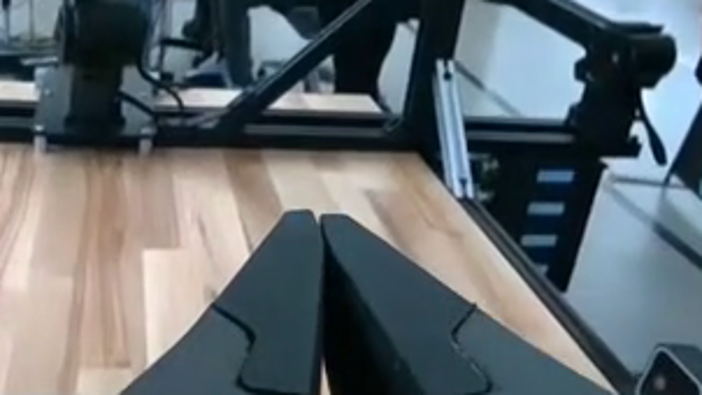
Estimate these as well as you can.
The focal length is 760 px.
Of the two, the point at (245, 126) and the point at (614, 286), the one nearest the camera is the point at (245, 126).
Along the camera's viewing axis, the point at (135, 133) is 30 inches out.
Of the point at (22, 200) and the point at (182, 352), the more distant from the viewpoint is the point at (22, 200).
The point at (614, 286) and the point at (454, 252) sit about 74 inches from each other.
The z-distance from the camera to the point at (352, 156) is 33 inches.
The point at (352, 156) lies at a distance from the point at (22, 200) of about 14 inches.
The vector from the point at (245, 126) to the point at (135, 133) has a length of 5 inches.
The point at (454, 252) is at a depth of 27 inches.
